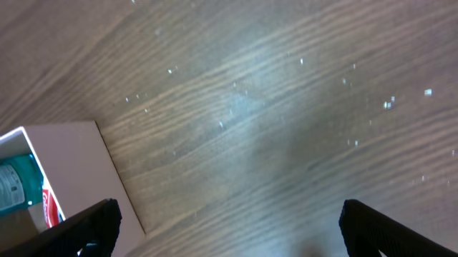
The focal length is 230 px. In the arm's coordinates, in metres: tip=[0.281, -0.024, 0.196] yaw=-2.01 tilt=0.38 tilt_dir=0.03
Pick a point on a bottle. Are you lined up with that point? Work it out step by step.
Bottle: at (21, 175)
Where the gripper would land: (255, 140)
Gap right in the picture ≈ -0.330 m
Gap up in the picture ≈ -0.058 m
Picture right, in the arm's axes = (cos(yaw), sin(yaw)) = (cos(-2.01), sin(-2.01)) = (-0.425, -0.905)
Picture up, in the arm's axes = (-sin(yaw), cos(yaw)) = (0.905, -0.425)
Move = gap right × picture right + gap up × picture up = -0.330 × (-0.425, -0.905) + (-0.058) × (0.905, -0.425) = (0.088, 0.323) m
Target = tip + move = (0.281, -0.024) + (0.088, 0.323) = (0.369, 0.299) m
Length of the move = √(0.088² + 0.323²) = 0.335 m
Lined up (within 0.02 m)? 0.335 ≥ 0.02, so no
